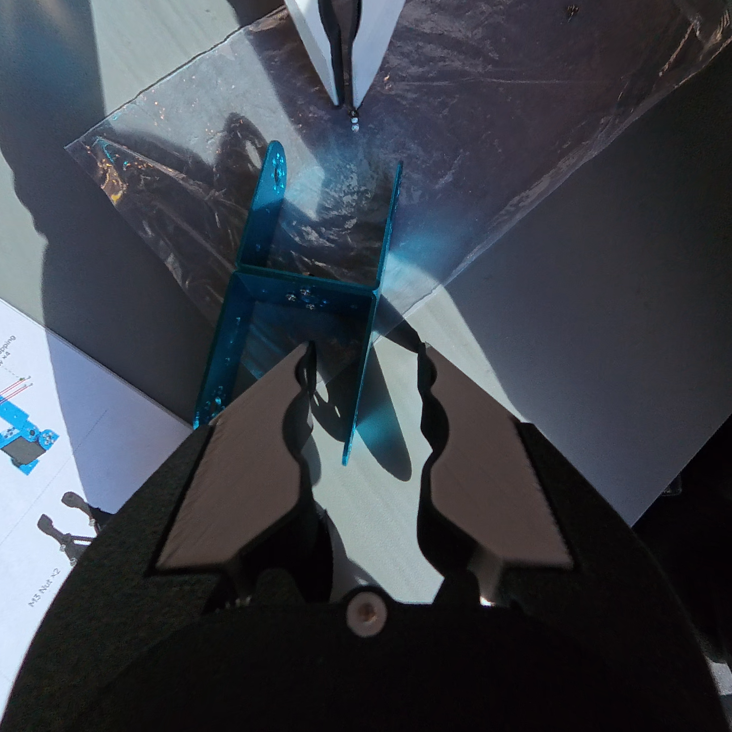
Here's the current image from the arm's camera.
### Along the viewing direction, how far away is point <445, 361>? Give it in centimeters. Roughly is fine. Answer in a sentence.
It's about 12 centimeters away.

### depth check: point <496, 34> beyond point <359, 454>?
Yes.

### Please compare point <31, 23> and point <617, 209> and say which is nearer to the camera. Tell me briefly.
Point <617, 209>, it seems.

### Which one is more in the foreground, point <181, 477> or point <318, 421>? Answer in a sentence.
I'd say point <181, 477>.

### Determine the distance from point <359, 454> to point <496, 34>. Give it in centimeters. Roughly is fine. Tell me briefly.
approx 23 centimeters

